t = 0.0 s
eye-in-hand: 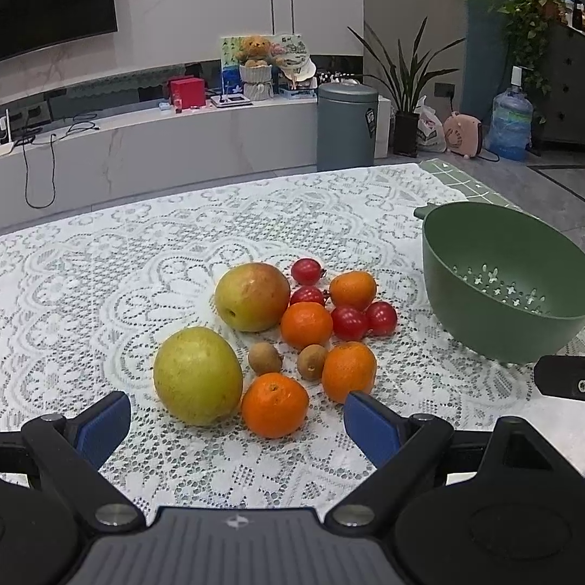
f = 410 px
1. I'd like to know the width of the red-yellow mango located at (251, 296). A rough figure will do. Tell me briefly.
That'd be about 7 centimeters.
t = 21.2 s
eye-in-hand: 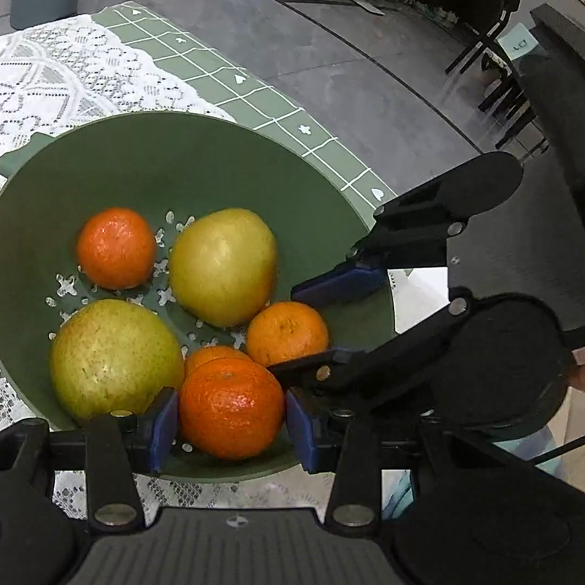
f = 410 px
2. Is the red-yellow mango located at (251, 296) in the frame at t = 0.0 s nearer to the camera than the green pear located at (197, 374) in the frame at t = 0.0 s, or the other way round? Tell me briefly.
The green pear is closer to the camera.
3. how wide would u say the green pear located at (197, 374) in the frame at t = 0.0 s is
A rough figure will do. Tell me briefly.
My estimate is 6 centimeters.
